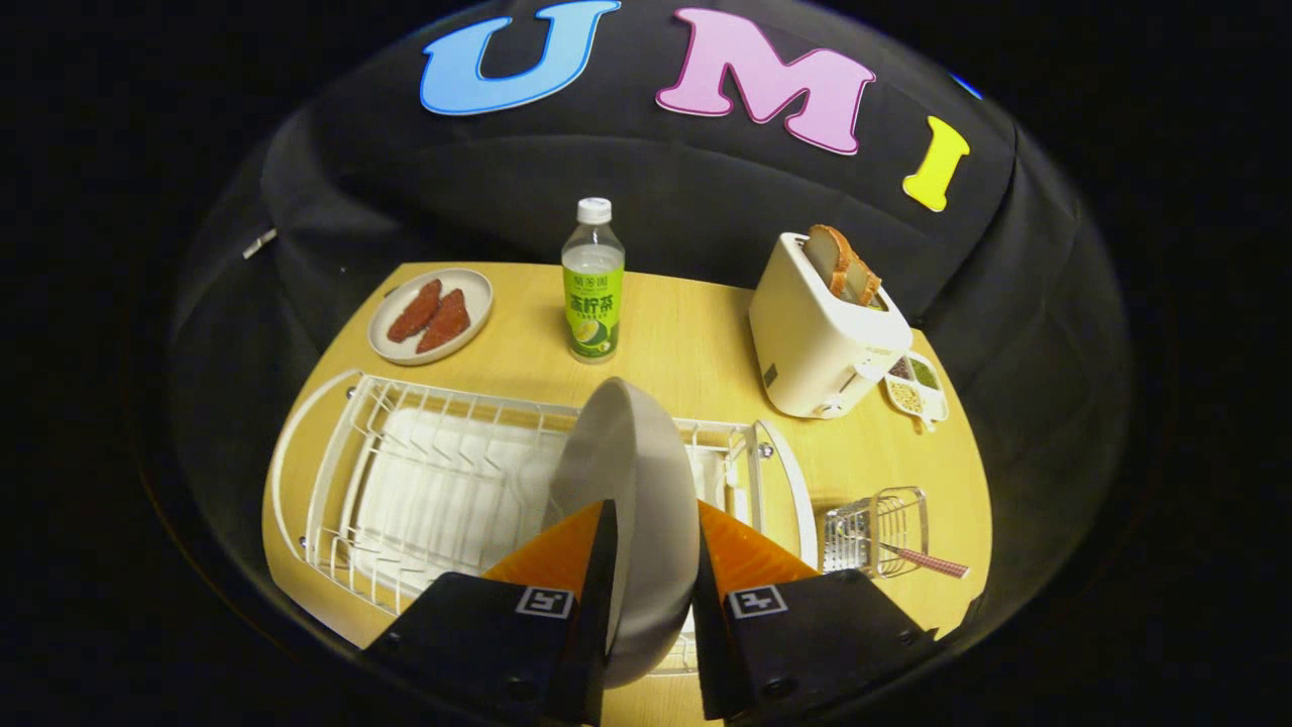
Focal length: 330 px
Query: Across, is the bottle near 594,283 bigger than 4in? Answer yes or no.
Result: no
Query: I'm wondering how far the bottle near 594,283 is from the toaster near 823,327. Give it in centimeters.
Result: Estimated: 21.8cm.
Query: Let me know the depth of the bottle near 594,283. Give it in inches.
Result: Around 11.4in.
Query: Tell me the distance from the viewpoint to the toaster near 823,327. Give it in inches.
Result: Looks like 11.0in.
